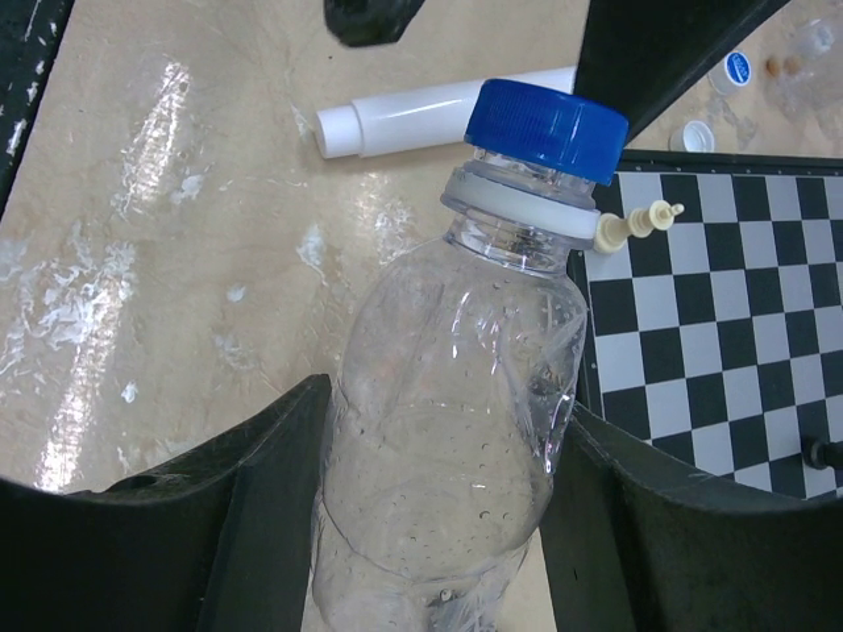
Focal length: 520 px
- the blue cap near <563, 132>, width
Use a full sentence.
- The real-world width of the blue cap near <563, 132> is close to 0.012 metres.
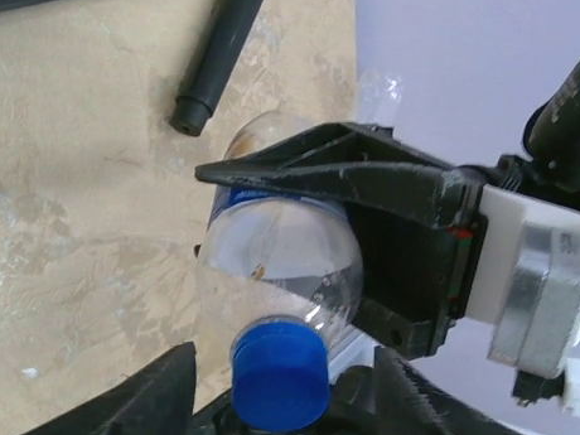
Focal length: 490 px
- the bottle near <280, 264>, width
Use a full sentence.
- The real-world width of the bottle near <280, 264> is close to 0.056 metres.
